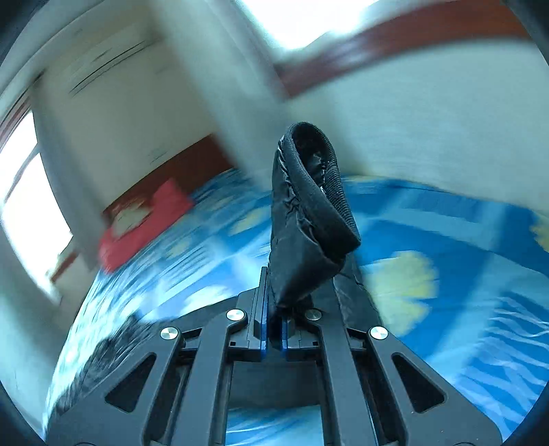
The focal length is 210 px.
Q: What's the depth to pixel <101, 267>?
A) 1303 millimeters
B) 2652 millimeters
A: A
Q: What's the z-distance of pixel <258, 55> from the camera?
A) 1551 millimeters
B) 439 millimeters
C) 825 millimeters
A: B
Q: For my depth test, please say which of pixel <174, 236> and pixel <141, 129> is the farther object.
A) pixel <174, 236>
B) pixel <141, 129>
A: B
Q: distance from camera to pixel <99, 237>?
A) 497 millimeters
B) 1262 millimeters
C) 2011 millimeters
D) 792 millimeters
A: B
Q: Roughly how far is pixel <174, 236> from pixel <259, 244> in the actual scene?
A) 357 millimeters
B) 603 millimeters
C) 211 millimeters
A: B
